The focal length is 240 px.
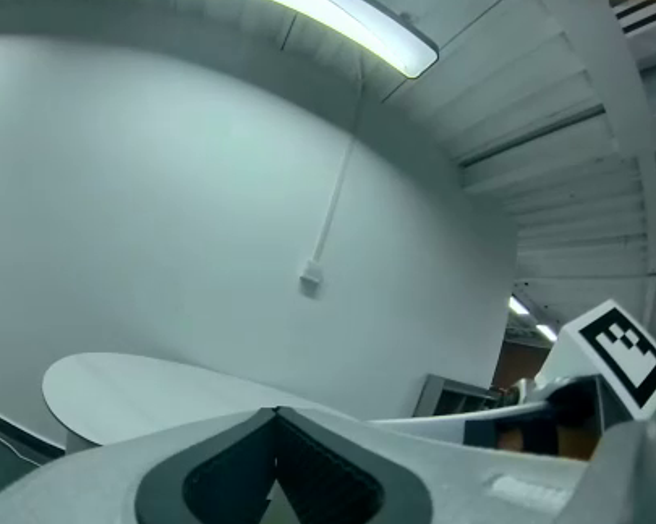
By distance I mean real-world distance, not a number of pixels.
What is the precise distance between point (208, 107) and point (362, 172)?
882 millimetres

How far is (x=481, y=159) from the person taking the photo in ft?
5.670

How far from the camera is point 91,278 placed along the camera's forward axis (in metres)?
0.729

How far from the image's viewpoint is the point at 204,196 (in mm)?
990

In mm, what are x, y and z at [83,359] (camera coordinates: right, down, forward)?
(-744, 289, 485)

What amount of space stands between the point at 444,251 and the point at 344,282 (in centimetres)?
83.0

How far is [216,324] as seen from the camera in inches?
37.49

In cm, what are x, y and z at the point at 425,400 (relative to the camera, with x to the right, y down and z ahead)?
(65.5, 86.7, 141.1)

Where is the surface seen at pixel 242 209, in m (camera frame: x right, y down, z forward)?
(-0.382, -0.247, 1.059)

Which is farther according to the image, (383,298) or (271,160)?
(383,298)

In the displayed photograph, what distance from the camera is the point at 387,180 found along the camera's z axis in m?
1.470

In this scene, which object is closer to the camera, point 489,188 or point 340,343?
point 340,343

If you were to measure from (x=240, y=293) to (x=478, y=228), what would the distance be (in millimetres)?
1861

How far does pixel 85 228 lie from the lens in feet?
2.410

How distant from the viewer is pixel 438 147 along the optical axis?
175.1 cm

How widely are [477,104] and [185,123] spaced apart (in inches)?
65.20

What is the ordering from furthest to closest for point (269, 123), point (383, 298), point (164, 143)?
point (383, 298) → point (269, 123) → point (164, 143)

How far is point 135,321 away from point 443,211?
1.916m

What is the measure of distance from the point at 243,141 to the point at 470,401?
218.2 cm

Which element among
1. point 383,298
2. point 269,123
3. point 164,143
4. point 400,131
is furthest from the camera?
point 400,131

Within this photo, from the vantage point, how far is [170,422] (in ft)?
1.443

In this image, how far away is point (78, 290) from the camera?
69.5 centimetres

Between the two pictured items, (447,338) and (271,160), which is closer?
(271,160)
